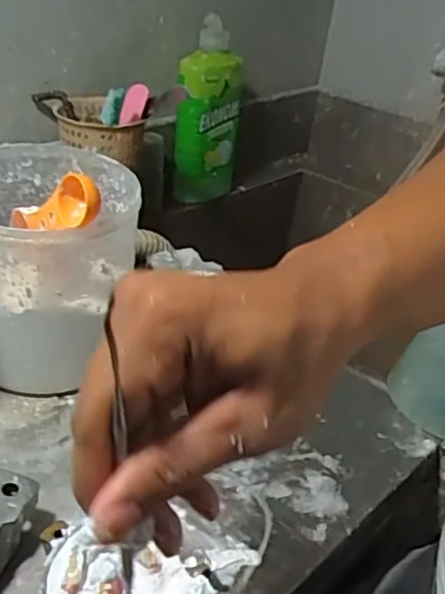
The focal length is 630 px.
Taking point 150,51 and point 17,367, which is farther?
point 150,51

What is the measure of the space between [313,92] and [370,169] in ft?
0.496

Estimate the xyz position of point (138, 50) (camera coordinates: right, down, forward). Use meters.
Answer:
(-0.103, -0.296, 0.797)

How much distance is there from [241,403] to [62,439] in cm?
29.4

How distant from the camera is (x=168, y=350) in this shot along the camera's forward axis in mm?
215

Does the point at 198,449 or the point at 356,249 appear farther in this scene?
the point at 356,249

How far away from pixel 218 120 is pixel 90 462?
0.679 metres

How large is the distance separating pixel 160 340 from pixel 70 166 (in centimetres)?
38.6

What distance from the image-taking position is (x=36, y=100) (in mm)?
705

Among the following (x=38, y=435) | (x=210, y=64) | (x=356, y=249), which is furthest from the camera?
(x=210, y=64)

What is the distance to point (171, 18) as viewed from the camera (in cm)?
82.0

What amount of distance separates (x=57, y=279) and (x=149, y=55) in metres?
0.457

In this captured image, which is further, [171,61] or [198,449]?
[171,61]

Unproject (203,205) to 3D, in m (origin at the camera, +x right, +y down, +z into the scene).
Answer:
(-0.028, -0.122, 0.874)

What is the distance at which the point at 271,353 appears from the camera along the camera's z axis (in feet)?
0.746

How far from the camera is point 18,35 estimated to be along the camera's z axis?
66.1cm

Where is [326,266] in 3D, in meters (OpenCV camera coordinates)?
(0.043, -0.012, 0.271)

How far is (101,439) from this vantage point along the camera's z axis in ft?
0.699

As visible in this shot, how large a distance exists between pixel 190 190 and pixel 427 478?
0.481 meters

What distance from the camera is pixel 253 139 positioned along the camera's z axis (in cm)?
98.4

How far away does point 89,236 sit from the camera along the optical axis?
1.465ft

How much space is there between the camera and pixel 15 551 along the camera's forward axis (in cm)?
38.1

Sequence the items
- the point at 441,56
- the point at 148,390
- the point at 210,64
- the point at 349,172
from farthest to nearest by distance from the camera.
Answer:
1. the point at 349,172
2. the point at 441,56
3. the point at 210,64
4. the point at 148,390
